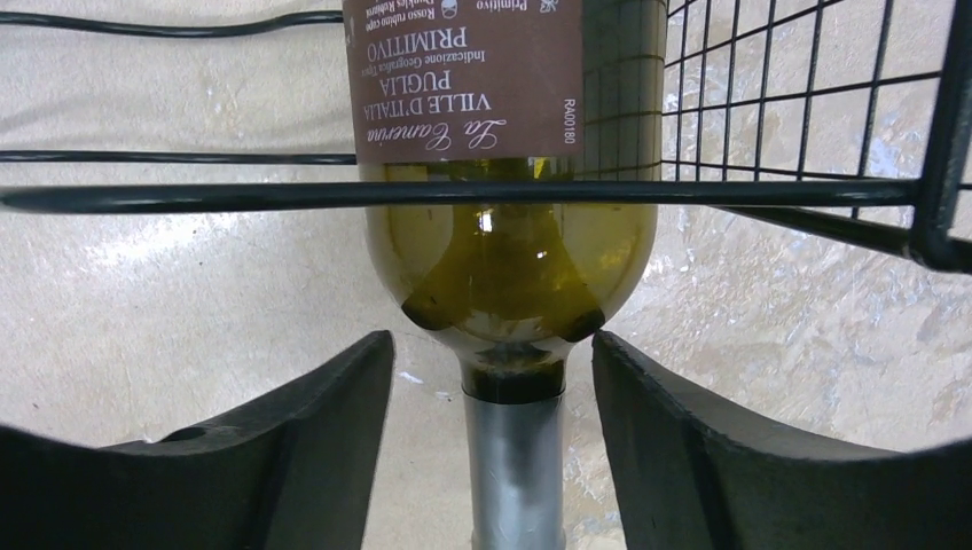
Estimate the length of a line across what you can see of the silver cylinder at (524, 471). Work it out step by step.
Actual size ≈ 2.3 cm
Opposite edges: (471, 473), (561, 471)
Size in the image = √((561 − 471)² + (473 − 471)²) = 90 px
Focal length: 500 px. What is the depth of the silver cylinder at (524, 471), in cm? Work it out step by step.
Depth = focal length × actual size ÷ size in the image = 500 × 2.3 ÷ 90 = 12.8 cm
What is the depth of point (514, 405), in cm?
11.6
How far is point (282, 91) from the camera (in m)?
0.16
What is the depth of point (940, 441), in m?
0.23
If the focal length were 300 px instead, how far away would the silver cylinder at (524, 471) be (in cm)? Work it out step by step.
Depth = focal length × actual size ÷ size in the image = 300 × 2.3 ÷ 90 = 7.7 cm
